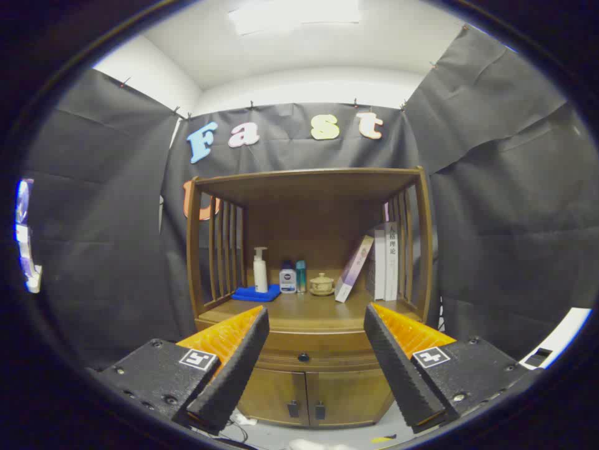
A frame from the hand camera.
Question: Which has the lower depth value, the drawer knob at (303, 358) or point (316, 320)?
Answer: The drawer knob at (303, 358), by the look of it.

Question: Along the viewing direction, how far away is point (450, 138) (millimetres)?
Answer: Its depth is about 743 mm.

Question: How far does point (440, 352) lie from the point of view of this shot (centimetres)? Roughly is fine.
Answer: 6 cm, roughly.

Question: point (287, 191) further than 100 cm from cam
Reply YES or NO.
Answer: NO

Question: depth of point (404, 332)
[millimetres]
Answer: That's 92 mm.

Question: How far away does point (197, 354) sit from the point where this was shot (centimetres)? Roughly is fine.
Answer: The camera is 7 cm from point (197, 354).

